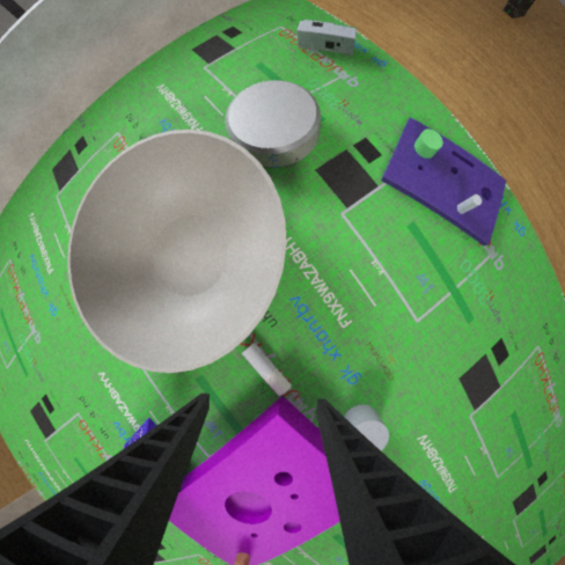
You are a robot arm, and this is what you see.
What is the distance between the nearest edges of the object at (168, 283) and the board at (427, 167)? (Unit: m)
0.11
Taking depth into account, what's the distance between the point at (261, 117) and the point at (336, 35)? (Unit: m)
0.15
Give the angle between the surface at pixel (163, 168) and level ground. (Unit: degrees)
57
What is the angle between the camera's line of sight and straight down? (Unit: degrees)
5
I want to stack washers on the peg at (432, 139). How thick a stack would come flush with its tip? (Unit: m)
0.02
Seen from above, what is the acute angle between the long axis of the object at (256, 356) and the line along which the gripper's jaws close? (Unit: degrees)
46
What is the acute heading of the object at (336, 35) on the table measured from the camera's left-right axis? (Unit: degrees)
13
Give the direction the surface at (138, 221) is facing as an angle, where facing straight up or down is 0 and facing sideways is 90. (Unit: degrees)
38
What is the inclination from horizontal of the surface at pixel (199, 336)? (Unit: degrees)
51
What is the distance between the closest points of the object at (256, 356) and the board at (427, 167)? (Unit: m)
0.19
